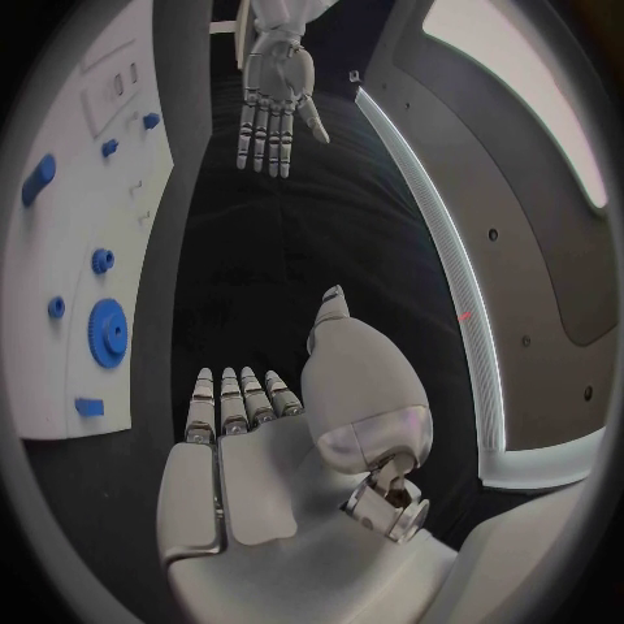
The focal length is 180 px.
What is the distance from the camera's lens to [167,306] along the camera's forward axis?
0.288m

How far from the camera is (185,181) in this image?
0.338m

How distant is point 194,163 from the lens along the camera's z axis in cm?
37.8

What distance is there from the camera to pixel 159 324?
0.256 m

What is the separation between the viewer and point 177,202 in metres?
0.311

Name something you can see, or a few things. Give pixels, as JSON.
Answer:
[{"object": "board", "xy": [65, 248]}]

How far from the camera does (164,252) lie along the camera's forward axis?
27.2cm
